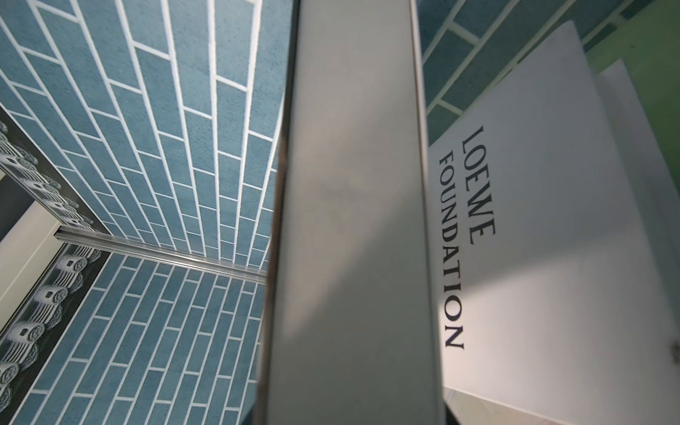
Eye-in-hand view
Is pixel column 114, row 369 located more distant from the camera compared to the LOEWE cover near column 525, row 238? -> Yes.
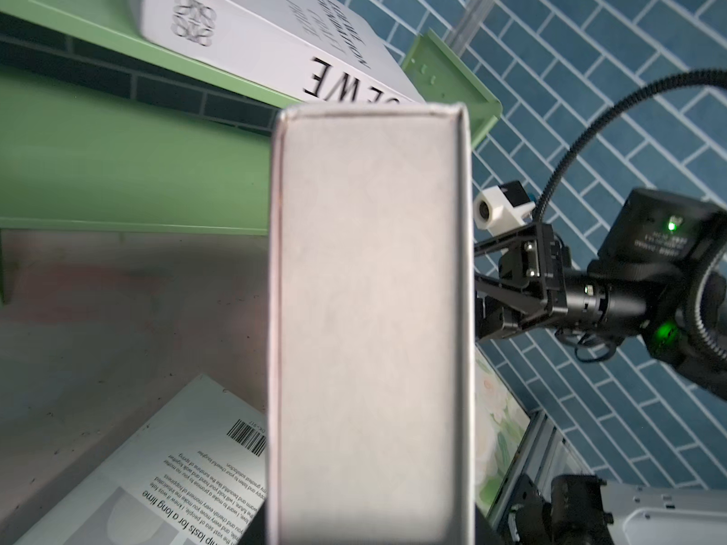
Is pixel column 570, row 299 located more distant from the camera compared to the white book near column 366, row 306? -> Yes.
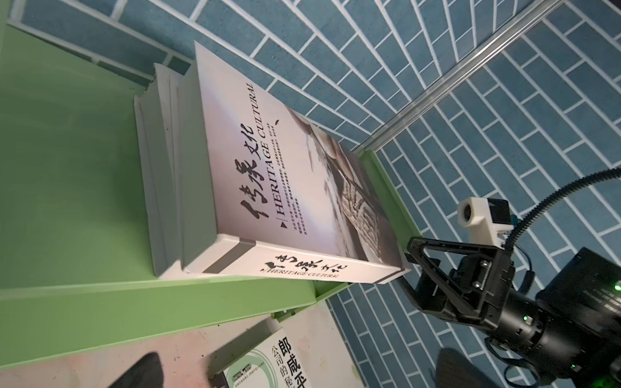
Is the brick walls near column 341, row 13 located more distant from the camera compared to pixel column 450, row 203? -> No.
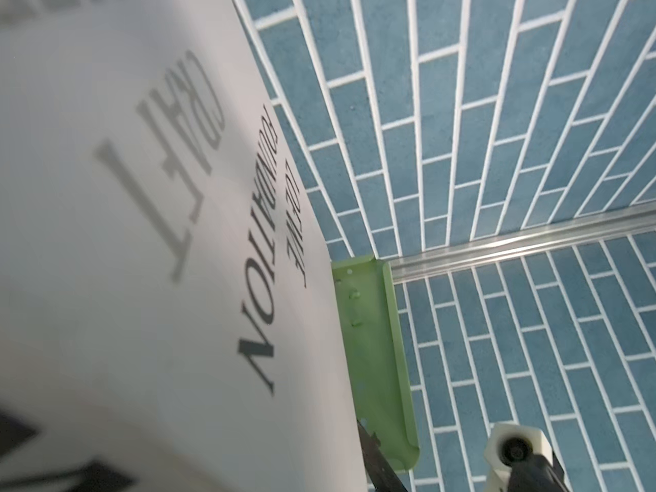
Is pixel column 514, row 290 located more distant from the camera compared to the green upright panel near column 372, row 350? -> Yes.
